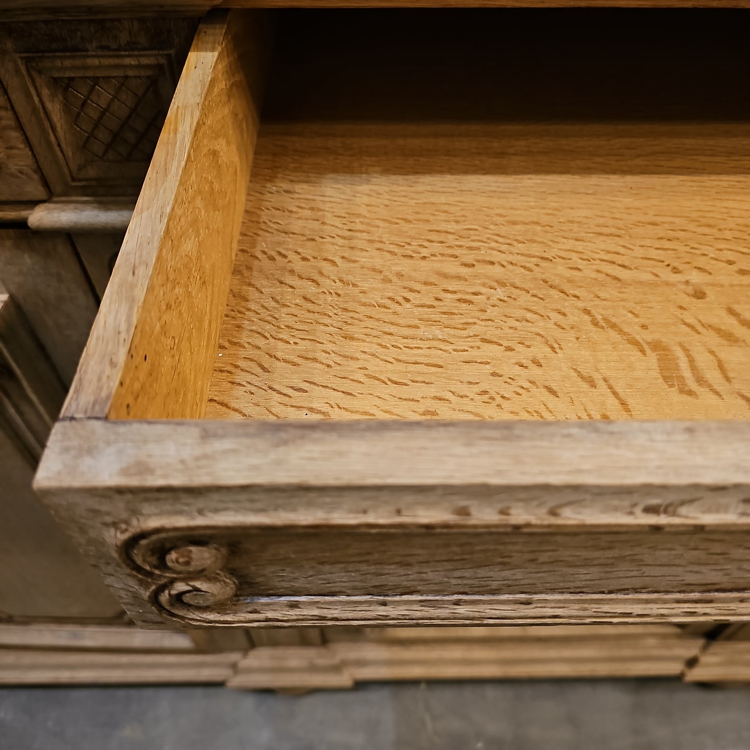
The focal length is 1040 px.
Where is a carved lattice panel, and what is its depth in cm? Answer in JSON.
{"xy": [104, 112], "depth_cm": 101.1}
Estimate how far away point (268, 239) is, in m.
1.01
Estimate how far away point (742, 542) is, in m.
0.80
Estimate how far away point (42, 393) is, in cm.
130.4
